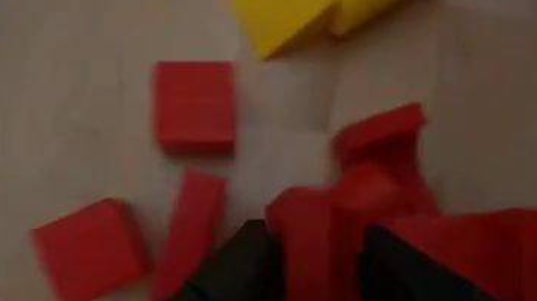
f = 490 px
Input: What is the lateral distance, with direction, from the gripper tips to the red block located at [91, 250]?
Output: That's 2.7 inches to the left.
Input: by how far is the red block located at [91, 250] above or below the gripper axis in the wrist cam image
Output: Estimate: 1.1 inches down.
Input: Along the tool's pointing axis, how far past the tip is the red block located at [91, 250]?
Output: Approx. 1.9 inches.
